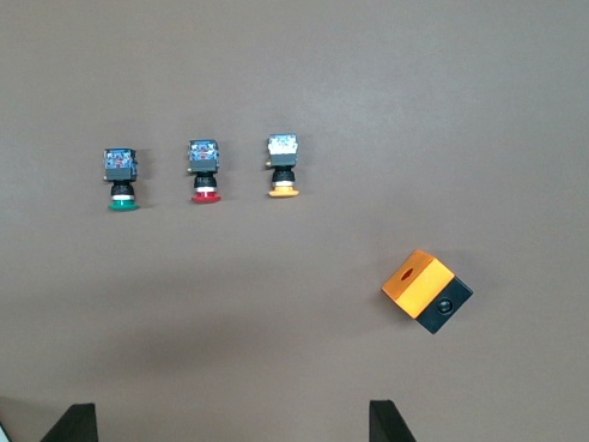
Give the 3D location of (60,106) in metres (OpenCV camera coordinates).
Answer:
(-0.311, -0.153, 0.600)

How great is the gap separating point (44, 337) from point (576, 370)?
75.0 centimetres

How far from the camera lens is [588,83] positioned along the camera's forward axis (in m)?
0.623

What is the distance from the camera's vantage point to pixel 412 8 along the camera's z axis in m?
0.606

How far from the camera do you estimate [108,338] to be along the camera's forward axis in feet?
2.069

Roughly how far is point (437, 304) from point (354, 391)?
0.185 m

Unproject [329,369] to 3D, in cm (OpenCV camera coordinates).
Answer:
(4.9, 20.9, 64.7)

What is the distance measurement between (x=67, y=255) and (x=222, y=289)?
0.219 meters

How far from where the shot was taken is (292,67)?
0.608m

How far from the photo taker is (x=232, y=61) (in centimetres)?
60.4

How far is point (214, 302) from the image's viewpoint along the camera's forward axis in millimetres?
632

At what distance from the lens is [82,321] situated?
24.68 inches

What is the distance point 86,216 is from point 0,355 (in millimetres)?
243

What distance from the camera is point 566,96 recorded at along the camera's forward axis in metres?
0.624

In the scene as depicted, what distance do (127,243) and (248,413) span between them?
0.296 meters

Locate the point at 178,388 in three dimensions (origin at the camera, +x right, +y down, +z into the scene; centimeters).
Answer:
(-16.5, 24.0, 64.2)

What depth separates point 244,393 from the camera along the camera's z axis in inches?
25.44

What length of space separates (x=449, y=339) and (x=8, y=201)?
636mm
